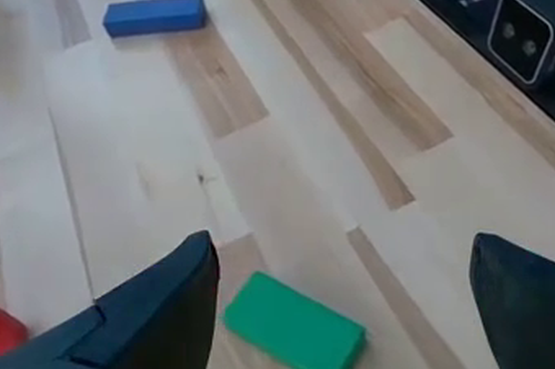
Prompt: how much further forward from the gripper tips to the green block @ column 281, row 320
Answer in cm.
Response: 10.6 cm.

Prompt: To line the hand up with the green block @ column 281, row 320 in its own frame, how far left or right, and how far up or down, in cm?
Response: 1.7 cm to the left and 9.0 cm down.

